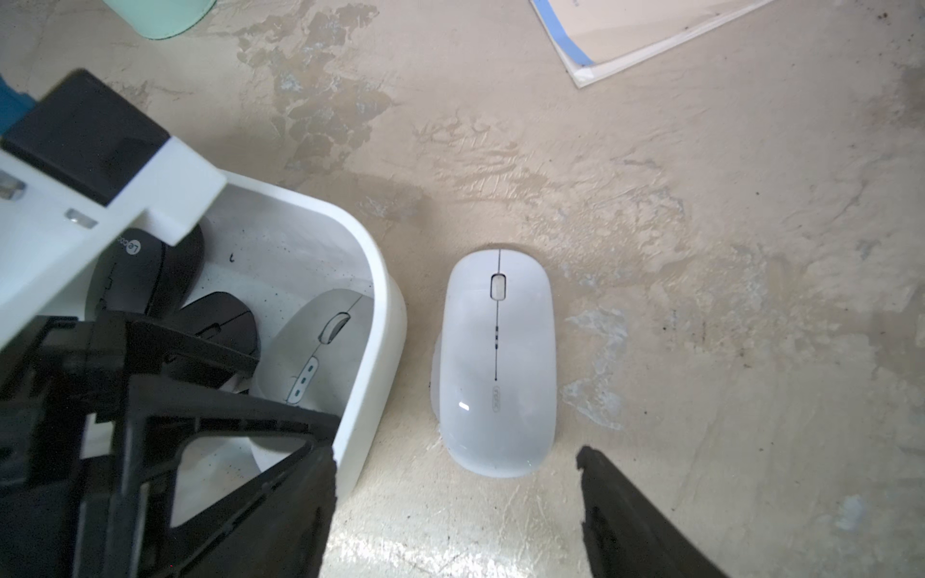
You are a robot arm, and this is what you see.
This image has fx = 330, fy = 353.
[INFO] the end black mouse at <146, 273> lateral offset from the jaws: left by 0.19 m
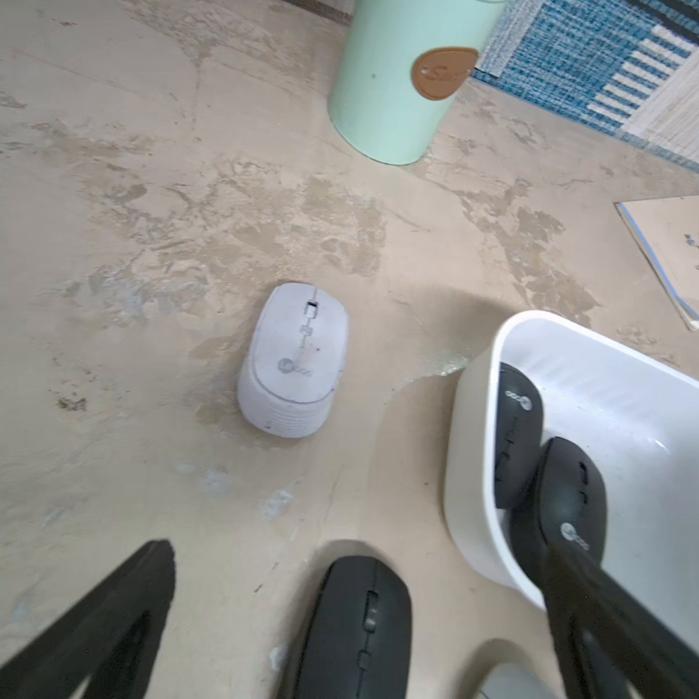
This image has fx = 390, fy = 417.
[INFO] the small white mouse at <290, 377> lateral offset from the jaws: left by 0.04 m
